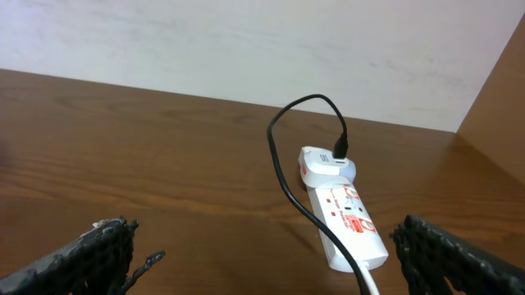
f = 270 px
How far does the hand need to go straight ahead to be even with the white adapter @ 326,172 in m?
0.226
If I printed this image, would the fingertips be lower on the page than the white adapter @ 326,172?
yes
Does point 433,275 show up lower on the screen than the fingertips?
yes
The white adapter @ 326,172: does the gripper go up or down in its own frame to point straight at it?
down
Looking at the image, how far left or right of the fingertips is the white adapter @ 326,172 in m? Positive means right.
+0.084
